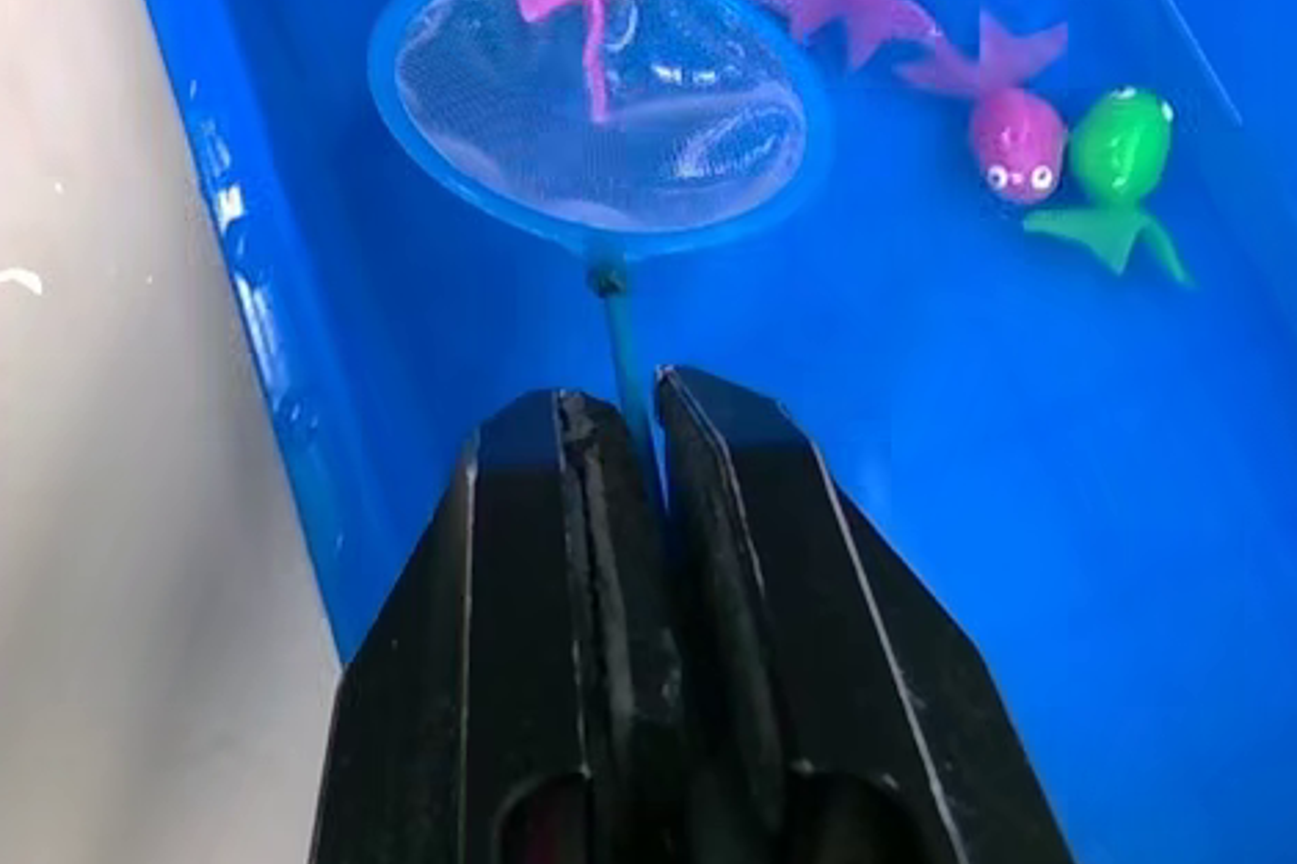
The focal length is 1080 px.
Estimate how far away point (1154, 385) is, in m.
0.203
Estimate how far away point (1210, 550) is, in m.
0.193
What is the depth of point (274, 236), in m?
0.154
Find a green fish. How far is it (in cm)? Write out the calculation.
Position in the image: (1119, 150)
Edges: (1104, 260), (1172, 115)
Apparent size = √((1172 − 1104)² + (260 − 115)²) = 160 px
Actual size ≈ 3.0 cm
Distance = focal length × actual size ÷ apparent size = 1080 × 3.0 ÷ 160 = 20.2 cm
